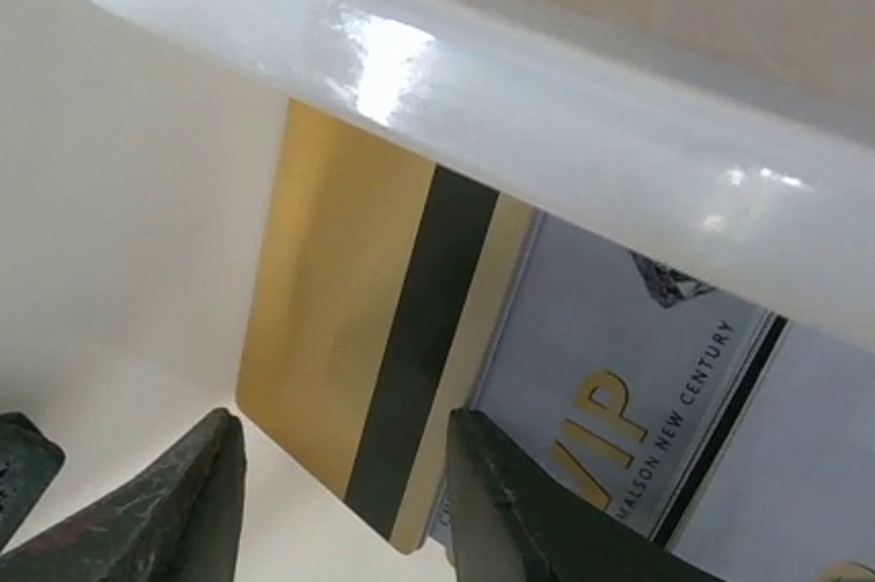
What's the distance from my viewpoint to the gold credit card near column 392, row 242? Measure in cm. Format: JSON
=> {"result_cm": 14.6}
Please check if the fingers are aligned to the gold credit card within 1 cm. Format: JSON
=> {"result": false}
